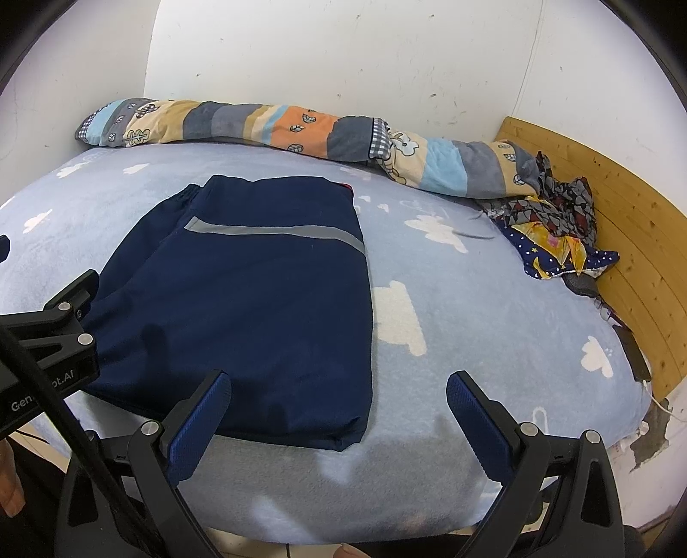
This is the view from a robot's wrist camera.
Which is farther away in this picture, the pale blue cloud-print sheet at (472, 301) or the spot at (418, 394)? Use a full sentence.
Answer: Comparing how far the pale blue cloud-print sheet at (472, 301) and the spot at (418, 394) are from the camera, the farther is the pale blue cloud-print sheet at (472, 301).
Check: the spot at (321, 87) nearer than 57 centimetres to camera? (Y/N)
Answer: N.
From the camera, how far is the spot at (158, 117)? Use a full sentence.
Answer: In camera coordinates, the spot at (158, 117) has a depth of 56.6 centimetres.
Say the depth of the spot at (410, 511). Use a full sentence.
Answer: Looking through the camera, the spot at (410, 511) is about 13.7 centimetres away.
Could you estimate how far the spot at (482, 473) is from the camera? Use a full sentence.
Answer: The distance between the lens and the spot at (482, 473) is 16.1 centimetres.
